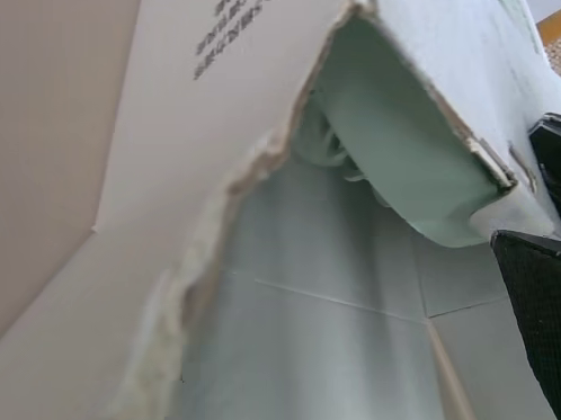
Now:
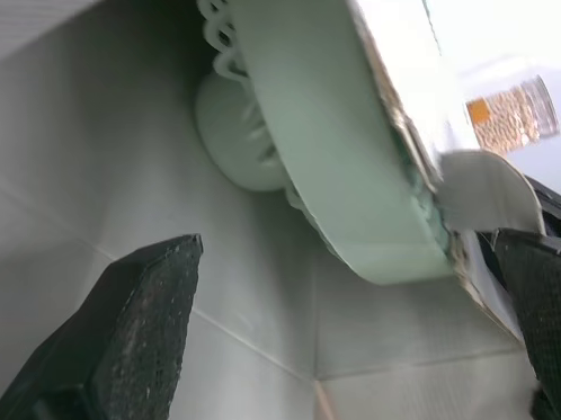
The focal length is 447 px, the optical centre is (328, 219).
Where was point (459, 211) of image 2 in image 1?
moved
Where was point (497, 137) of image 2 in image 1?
out of view
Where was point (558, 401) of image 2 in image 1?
on the gripper
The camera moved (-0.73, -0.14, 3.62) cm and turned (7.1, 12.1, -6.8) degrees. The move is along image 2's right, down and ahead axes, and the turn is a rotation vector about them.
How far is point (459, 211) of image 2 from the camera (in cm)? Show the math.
In image 1: it moved, so can't triangulate
Depth by eye ≈ 9.9 cm
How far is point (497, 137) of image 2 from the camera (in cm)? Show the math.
In image 1: out of view, so can't triangulate
Depth by eye ≈ 40.6 cm
